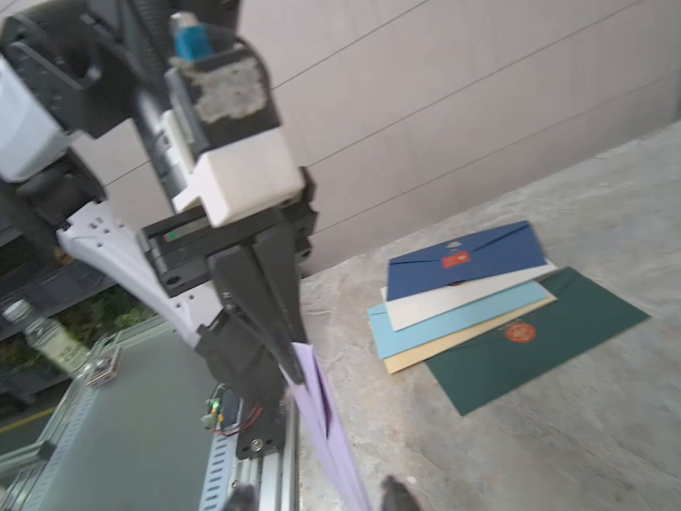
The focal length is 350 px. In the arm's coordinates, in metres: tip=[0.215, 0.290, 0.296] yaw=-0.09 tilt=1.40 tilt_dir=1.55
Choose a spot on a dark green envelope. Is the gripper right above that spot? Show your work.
Dark green envelope: at (539, 344)
Spot straight below the gripper: below the image
Error right in the image ≈ 0.164 m
Error up in the image ≈ 0.255 m
Image right, in the arm's axes = (cos(yaw), sin(yaw)) = (cos(-0.09), sin(-0.09)) = (0.996, -0.090)
Image up, in the arm's axes = (-sin(yaw), cos(yaw)) = (0.090, 0.996)
Move = error right × image right + error up × image up = 0.164 × (0.996, -0.090) + 0.255 × (0.090, 0.996) = (0.186, 0.239) m
New position = tip + move = (0.215, 0.290) + (0.186, 0.239) = (0.401, 0.529) m
Length of the move = √(0.186² + 0.239²) = 0.303 m
Lined up (within 0.02 m)? 0.303 ≥ 0.02, so no
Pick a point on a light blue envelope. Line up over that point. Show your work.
Light blue envelope: at (458, 317)
Spot straight below the gripper: below the image
Error right in the image ≈ 0.093 m
Error up in the image ≈ 0.330 m
Image right, in the arm's axes = (cos(yaw), sin(yaw)) = (cos(-0.09), sin(-0.09)) = (0.996, -0.090)
Image up, in the arm's axes = (-sin(yaw), cos(yaw)) = (0.090, 0.996)
Move = error right × image right + error up × image up = 0.093 × (0.996, -0.090) + 0.330 × (0.090, 0.996) = (0.122, 0.320) m
New position = tip + move = (0.215, 0.290) + (0.122, 0.320) = (0.337, 0.610) m
Length of the move = √(0.122² + 0.320²) = 0.342 m
Lined up before the move (within 0.02 m)? 0.342 ≥ 0.02, so no
